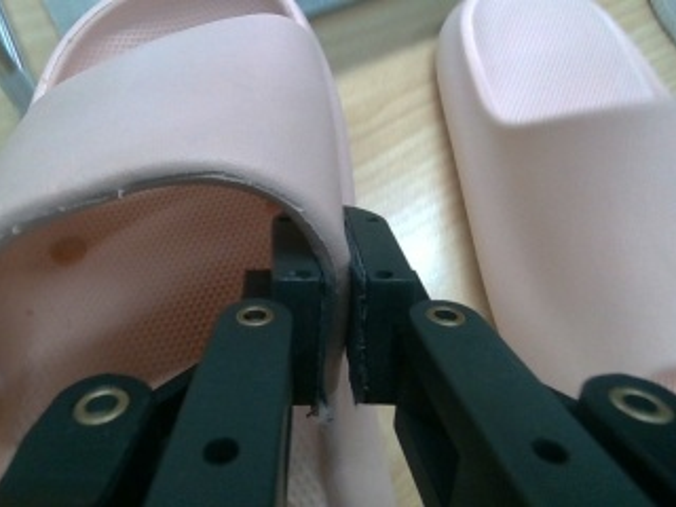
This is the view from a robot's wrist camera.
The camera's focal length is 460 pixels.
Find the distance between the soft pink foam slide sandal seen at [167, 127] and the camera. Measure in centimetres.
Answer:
9.0 cm
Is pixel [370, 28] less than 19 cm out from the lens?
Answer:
No
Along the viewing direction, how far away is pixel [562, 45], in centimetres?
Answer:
21.4 cm
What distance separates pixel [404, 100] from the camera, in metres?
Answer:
0.231 m
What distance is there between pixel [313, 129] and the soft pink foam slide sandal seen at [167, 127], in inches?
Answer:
1.4 in
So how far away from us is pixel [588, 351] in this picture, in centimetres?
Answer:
14.1 cm
